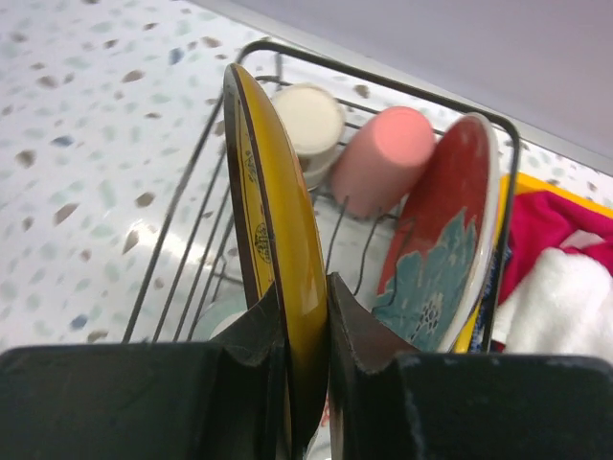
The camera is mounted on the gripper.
### What's the pink cup's width (inches)? No need to be exact. Format: JSON
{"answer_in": 3}

